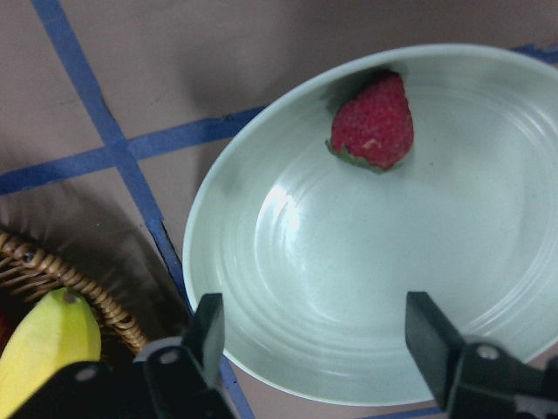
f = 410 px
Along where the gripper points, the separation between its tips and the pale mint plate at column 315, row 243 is 0.04 meters.
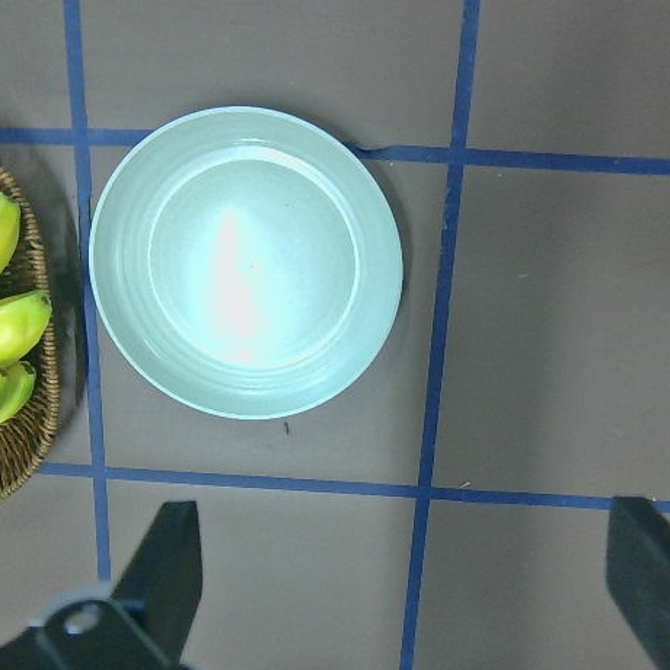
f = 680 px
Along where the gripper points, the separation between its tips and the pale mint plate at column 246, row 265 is 0.30 meters.
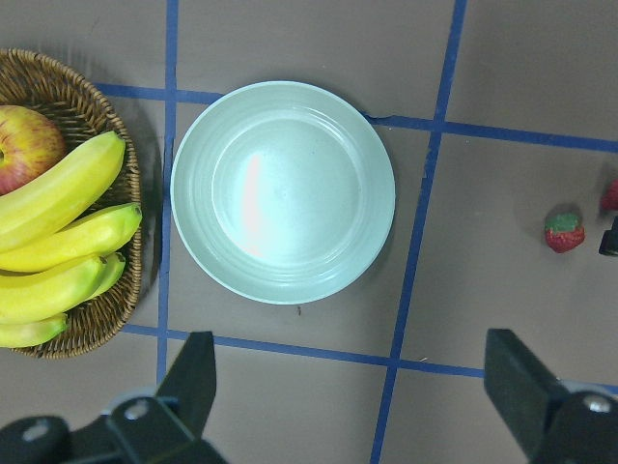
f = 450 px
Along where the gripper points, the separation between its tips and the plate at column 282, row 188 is 0.26 meters.
